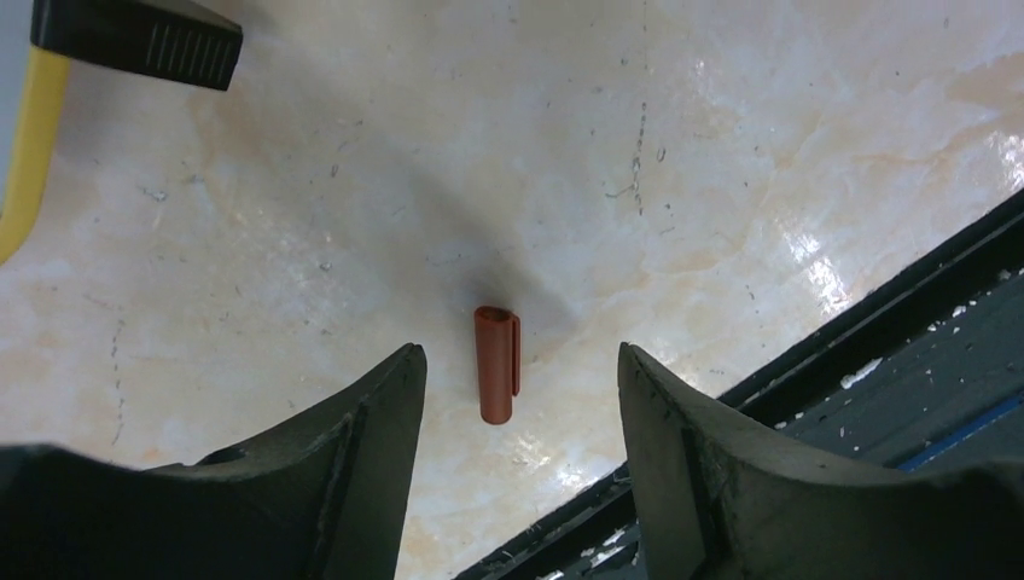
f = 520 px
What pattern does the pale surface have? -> Marbled, with tan patches
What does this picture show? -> A small reddish-brown pen or marker cap lies on a pale marbled surface between two dark gripper fingers.
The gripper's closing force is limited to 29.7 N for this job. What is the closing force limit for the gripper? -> The closing force limit is 29.7 N.
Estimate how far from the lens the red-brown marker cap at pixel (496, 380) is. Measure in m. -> 0.170 metres
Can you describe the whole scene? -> Two dark gripper fingers reach in from the bottom of the view over a glossy cream and tan surface, with a reddish-brown cap between them. Part of a yellow-edged object with a black ridged piece shows at the upper left. A dark, scuffed edge with pale chips runs diagonally across the lower right.
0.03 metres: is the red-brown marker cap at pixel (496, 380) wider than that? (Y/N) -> N
